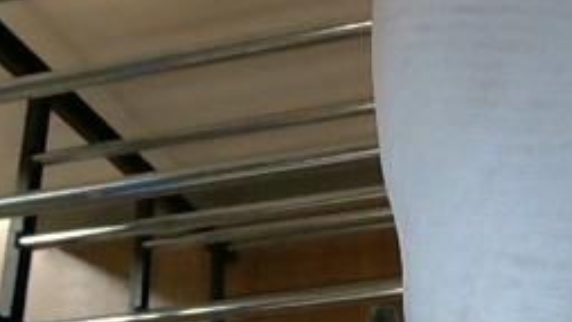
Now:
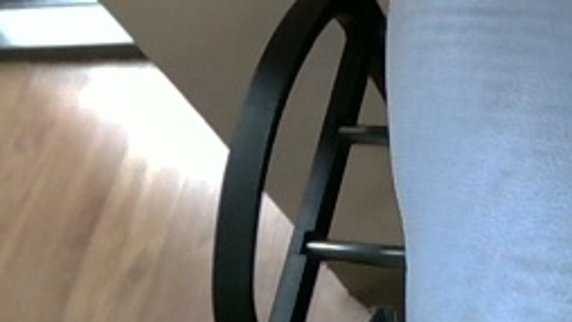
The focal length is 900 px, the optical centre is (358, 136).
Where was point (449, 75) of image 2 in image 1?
moved
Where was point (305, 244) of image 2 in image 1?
out of view
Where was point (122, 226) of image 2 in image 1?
out of view
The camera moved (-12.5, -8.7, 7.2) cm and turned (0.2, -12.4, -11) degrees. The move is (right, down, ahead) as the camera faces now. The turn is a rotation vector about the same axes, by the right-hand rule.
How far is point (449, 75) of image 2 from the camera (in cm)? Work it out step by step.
Match in image 1: it moved, so can't triangulate
Estimated depth ≈ 8.8 cm
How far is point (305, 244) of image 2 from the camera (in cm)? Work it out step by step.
Match in image 1: out of view, so can't triangulate
Estimated depth ≈ 36.9 cm
